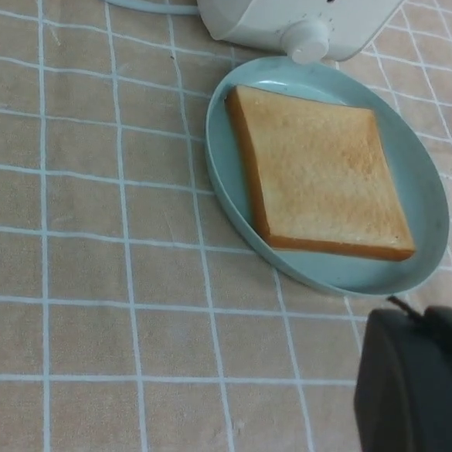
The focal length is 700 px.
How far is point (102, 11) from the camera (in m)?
0.482
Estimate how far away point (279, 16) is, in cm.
46.3
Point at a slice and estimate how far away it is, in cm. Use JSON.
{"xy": [327, 209], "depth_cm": 43.0}
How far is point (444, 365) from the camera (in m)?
0.097
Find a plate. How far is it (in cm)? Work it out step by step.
Location: (341, 275)
Edge pixels: (223, 79), (425, 280)
Span in pixels = √((425 − 223)² + (280 − 79)²) = 285 px
True span ≈ 18.3 cm
Distance = focal length × true span ÷ span in pixels = 700 × 18.3 ÷ 285 = 44.9 cm
